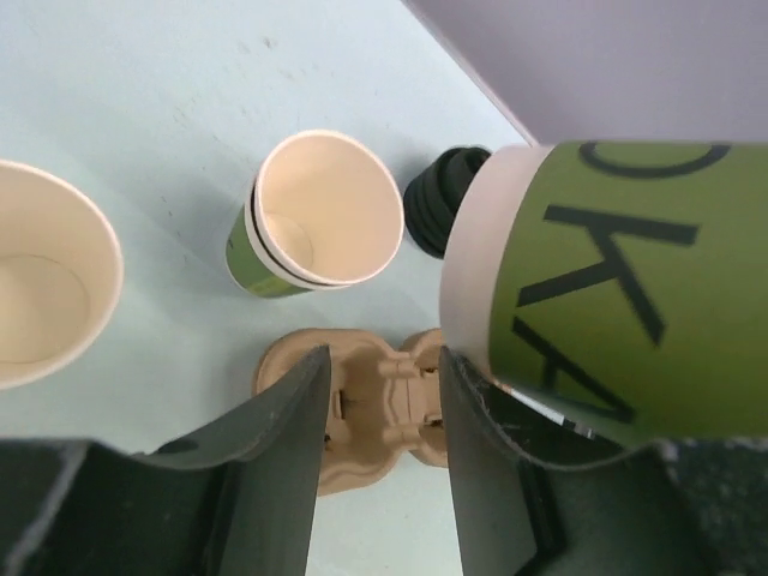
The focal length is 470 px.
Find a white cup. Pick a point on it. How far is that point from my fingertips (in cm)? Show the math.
Where the fingertips would meet: pixel (382, 347), depth ≈ 14.9 cm
White cup: pixel (60, 246), depth ≈ 24.5 cm
Forward = object depth - fingertip depth = 24.5 - 14.9 = 9.6 cm
Right of the fingertips ≈ -17.1 cm
Down from the fingertips ≈ -4.1 cm
Straight-line distance = √(forward² + right² + down²) = √(9.6² + (-17.1)² + (-4.1)²) = 20.0 cm
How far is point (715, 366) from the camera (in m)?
0.084
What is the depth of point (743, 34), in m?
0.455
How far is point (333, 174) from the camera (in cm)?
28.1
